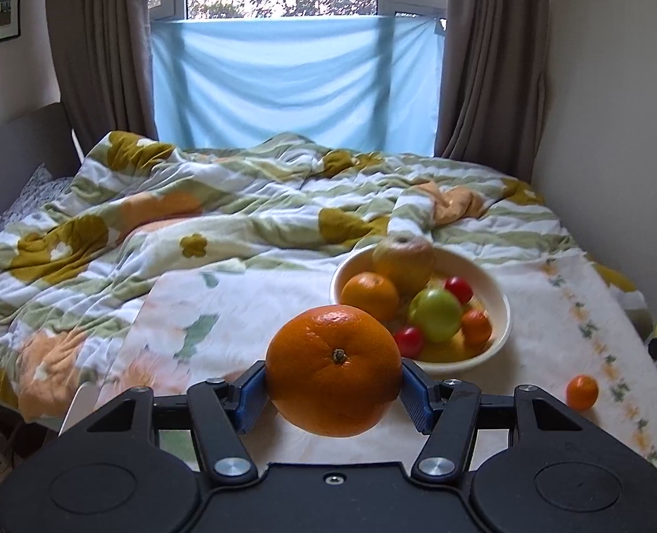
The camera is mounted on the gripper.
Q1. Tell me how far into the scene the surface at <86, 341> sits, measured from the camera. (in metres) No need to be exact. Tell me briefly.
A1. The distance from the camera to the surface at <86, 341> is 0.55 meters.

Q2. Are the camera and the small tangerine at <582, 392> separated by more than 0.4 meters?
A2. No

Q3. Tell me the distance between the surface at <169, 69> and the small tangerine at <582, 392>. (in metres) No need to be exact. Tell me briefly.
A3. Going straight from the surface at <169, 69> to the small tangerine at <582, 392> covers 1.74 meters.

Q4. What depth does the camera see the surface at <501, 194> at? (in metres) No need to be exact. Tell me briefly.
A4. Relative to the camera, the surface at <501, 194> sits at a depth of 1.04 meters.

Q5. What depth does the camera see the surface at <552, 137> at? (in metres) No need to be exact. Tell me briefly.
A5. The camera sees the surface at <552, 137> at a depth of 1.10 meters.

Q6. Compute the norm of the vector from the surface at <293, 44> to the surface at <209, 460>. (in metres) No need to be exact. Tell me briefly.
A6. The estimated distance from the surface at <209, 460> to the surface at <293, 44> is 1.56 meters.

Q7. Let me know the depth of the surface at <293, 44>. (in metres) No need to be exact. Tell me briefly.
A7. From where the picture was taken, the surface at <293, 44> is about 1.26 meters away.

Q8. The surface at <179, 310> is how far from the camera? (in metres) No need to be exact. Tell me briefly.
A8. The range from the camera to the surface at <179, 310> is 0.37 meters.

